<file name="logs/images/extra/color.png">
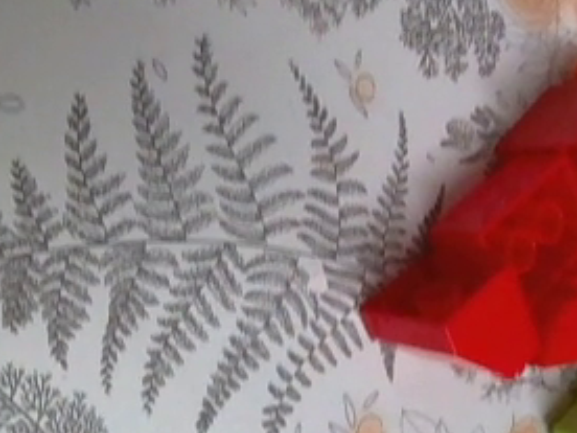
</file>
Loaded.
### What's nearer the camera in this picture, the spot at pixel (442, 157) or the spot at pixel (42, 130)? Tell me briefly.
The spot at pixel (42, 130), it seems.

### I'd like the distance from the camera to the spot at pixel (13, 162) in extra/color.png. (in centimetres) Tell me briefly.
About 17.3 cm.

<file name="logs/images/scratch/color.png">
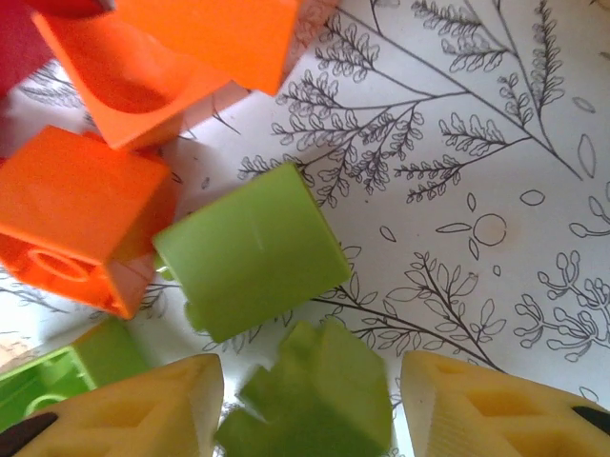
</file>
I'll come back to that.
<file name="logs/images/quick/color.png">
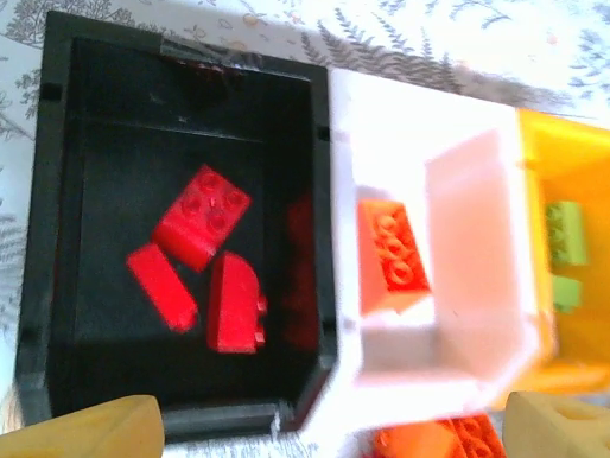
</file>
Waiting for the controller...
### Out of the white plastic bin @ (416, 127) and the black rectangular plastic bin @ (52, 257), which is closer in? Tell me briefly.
The black rectangular plastic bin, I think.

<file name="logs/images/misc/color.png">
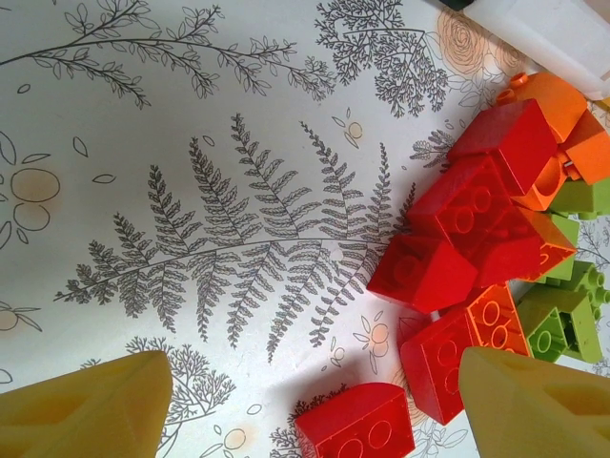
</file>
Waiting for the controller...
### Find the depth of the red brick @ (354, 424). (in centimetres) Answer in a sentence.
The camera is 15.2 cm from the red brick @ (354, 424).

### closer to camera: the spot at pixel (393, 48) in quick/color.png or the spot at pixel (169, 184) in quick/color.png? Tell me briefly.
Closer: the spot at pixel (169, 184) in quick/color.png

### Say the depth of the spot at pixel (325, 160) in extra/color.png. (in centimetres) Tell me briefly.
Maybe 22.9 cm.

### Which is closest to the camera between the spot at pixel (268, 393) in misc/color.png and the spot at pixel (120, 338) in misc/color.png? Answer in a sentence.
The closer one is the spot at pixel (120, 338) in misc/color.png.

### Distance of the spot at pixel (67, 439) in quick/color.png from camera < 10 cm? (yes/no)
Yes

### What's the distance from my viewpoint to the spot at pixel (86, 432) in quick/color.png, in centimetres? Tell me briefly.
7.5 cm.

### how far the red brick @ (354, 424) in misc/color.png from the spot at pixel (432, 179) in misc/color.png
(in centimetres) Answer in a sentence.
The distance is about 12.5 cm.

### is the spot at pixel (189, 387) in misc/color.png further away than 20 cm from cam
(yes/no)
No

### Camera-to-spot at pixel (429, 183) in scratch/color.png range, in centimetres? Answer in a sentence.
It's 9.9 cm away.

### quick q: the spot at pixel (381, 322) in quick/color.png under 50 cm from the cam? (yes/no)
Yes

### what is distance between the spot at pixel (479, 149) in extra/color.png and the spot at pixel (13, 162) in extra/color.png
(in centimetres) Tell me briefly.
Looks like 15.5 cm.

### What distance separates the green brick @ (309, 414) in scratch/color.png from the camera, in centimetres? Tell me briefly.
7.7 cm or so.

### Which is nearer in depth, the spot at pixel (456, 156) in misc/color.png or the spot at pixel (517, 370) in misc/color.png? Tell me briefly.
Looks like the spot at pixel (517, 370) in misc/color.png.

